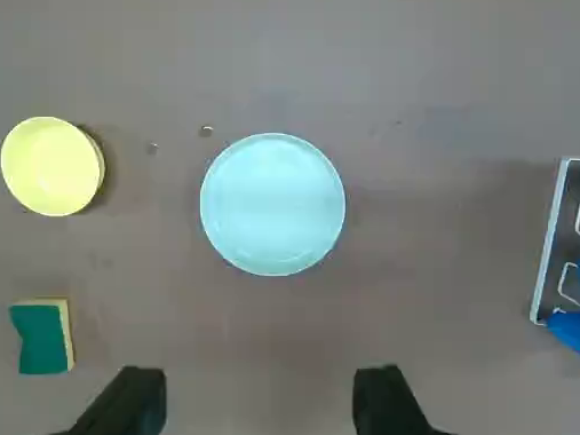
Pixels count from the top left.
With col = int(2 * x / width), which index would the sponge get, column 1 or column 0? -> Column 0.
If this photo were flipped vertically, which side would the sponge be on, left or right? -> Left.
Would the gripper need to open less wide for the sponge than for the pale green IKEA plate at (x=272, y=197)? -> Yes.
After a vertical flip of this frame, where would the small yellow dish at (x=52, y=163) appear: left or right? -> Left.
Someone facing the camera is told to glance toward the small yellow dish at (x=52, y=163). With 12 o'clock straight ahead, should they glance nearer 3 o'clock or 9 o'clock? -> 3 o'clock.
If someone assumed the sponge was exactly as large as the pale green IKEA plate at (x=272, y=197), would they overestimate or underestimate the size of the sponge? -> Overestimate.
